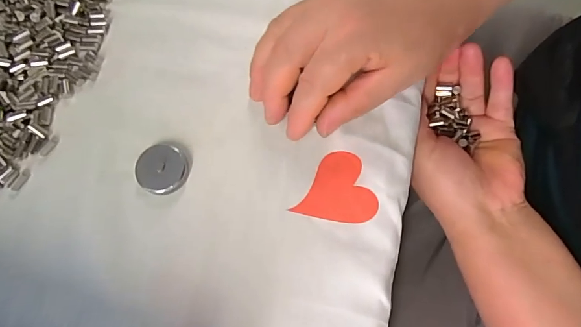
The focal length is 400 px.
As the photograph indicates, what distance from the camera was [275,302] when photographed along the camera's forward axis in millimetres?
218

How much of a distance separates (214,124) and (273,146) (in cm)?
3.9

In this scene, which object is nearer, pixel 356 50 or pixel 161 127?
pixel 356 50

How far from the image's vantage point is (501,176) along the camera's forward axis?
10.14 inches

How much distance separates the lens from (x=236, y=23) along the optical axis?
263mm

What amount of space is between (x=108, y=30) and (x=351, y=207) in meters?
0.197

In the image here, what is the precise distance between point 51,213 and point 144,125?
7.4cm

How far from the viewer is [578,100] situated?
0.277m

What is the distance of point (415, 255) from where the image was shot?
1.177 ft

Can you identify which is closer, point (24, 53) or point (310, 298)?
point (310, 298)

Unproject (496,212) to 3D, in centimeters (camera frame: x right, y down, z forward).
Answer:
(13.0, 3.1, 25.1)

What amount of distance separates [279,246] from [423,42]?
0.134 meters

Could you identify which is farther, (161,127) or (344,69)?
(161,127)

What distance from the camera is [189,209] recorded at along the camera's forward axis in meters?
0.232

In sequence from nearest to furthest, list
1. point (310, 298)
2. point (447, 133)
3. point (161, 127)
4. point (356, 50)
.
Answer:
point (356, 50) → point (310, 298) → point (161, 127) → point (447, 133)

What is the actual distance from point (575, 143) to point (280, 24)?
222 mm

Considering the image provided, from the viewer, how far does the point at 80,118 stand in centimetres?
24.9

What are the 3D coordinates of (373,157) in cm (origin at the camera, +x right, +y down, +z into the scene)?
(4.9, -0.3, 23.3)

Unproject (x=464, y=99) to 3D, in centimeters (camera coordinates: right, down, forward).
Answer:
(12.6, -4.6, 28.7)

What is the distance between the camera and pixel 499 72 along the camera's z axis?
0.264 meters

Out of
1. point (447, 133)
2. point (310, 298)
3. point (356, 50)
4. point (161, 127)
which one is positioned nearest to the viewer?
point (356, 50)

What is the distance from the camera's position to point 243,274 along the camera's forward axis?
8.69 inches

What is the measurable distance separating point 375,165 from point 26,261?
20.5 centimetres
